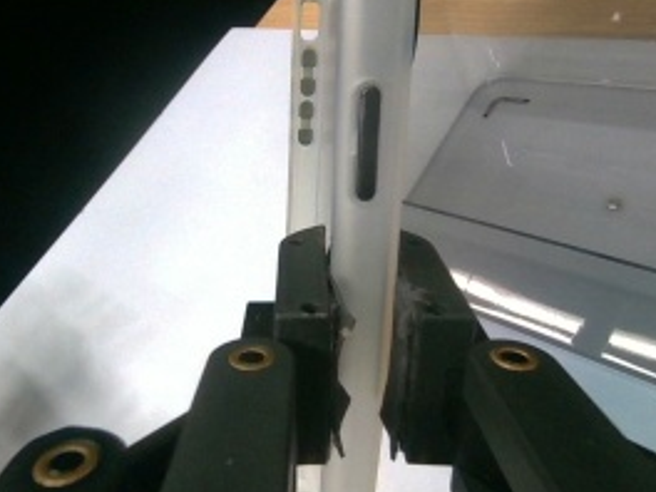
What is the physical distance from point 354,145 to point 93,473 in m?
0.052

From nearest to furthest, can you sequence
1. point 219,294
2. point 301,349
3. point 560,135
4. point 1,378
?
point 301,349
point 560,135
point 219,294
point 1,378

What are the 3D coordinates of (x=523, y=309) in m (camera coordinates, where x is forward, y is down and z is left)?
(0.276, 0.032, -0.097)

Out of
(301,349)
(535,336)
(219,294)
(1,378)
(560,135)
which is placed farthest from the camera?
(1,378)

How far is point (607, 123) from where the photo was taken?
31.6 cm

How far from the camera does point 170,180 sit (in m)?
0.469

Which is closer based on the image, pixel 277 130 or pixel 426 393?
pixel 426 393

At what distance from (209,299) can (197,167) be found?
14.1 cm

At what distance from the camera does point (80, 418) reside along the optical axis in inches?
14.14

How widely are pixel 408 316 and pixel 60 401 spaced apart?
1.227 feet

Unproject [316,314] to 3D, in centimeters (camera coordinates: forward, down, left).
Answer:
(7.8, 1.0, 0.2)

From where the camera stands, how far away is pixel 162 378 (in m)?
0.350

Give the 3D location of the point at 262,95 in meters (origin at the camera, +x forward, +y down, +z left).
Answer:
(0.480, -0.134, 0.059)

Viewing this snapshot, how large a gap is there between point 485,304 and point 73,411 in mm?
284

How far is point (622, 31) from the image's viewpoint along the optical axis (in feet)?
1.138

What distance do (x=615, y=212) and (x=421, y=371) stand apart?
0.248 metres

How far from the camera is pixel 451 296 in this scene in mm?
83

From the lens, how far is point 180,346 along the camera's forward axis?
0.358m

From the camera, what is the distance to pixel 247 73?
1.670 feet

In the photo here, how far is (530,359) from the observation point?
7.4 centimetres

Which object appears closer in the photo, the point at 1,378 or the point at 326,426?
the point at 326,426

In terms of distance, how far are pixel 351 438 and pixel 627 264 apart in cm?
22.9

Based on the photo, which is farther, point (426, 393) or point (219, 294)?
point (219, 294)
